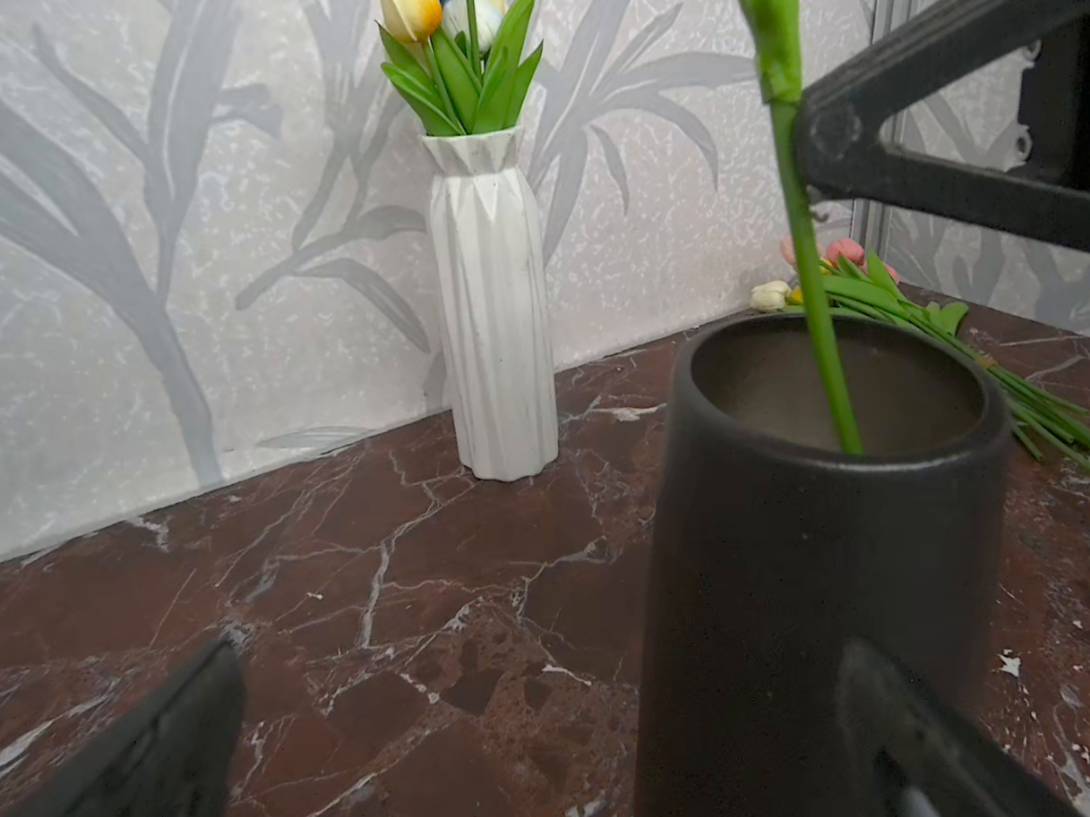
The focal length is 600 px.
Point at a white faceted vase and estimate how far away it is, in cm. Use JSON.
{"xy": [484, 222], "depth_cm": 39.1}
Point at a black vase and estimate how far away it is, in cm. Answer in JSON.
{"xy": [813, 546], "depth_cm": 11.5}
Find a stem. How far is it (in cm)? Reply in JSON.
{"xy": [795, 195], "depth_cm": 12.8}
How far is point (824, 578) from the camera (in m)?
0.116
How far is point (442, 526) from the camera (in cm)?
42.9
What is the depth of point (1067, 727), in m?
0.272
